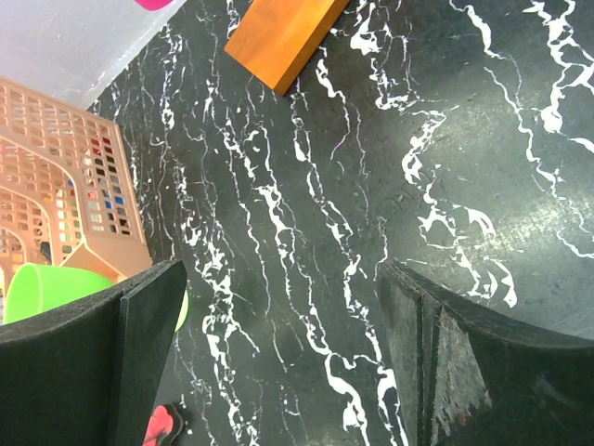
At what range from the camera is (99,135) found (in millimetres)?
586

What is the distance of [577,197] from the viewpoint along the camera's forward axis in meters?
0.251

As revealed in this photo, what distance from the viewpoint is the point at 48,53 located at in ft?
2.072

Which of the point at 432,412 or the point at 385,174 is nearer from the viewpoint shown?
the point at 432,412

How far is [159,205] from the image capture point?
1.721 feet

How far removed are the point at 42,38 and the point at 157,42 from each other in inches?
7.69

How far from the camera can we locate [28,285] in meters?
0.371

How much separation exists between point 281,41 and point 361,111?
13.4 cm

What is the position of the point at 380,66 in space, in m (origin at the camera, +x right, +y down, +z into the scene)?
(0.081, -0.156, 0.355)

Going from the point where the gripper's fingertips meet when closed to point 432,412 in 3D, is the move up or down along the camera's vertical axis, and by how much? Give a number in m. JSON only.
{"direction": "down", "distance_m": 0.032}

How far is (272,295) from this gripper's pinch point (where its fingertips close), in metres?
0.243

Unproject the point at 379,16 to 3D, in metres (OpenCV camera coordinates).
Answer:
(0.082, -0.212, 0.366)

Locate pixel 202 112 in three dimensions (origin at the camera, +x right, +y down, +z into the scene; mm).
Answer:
(-131, -156, 502)

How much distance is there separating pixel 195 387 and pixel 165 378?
5.6cm

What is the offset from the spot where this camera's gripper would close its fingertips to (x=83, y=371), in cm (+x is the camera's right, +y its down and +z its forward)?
(-3.8, 1.4, -7.2)

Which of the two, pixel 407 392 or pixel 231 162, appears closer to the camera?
pixel 407 392

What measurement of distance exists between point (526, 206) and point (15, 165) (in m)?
0.643

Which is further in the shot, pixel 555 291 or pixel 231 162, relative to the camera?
pixel 231 162

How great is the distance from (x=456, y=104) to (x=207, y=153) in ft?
1.011

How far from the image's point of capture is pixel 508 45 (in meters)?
0.292

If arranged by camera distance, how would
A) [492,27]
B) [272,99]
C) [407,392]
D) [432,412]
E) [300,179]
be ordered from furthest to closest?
[272,99], [300,179], [492,27], [407,392], [432,412]

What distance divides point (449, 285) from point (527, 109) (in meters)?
0.148

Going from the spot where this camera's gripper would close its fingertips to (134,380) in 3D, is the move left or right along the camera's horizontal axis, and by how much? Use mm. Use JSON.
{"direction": "left", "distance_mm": 38}

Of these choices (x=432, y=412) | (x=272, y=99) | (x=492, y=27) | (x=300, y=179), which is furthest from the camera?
(x=272, y=99)

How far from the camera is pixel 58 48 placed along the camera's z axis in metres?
0.627

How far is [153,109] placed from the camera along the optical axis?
575mm

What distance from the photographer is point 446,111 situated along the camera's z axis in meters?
0.312
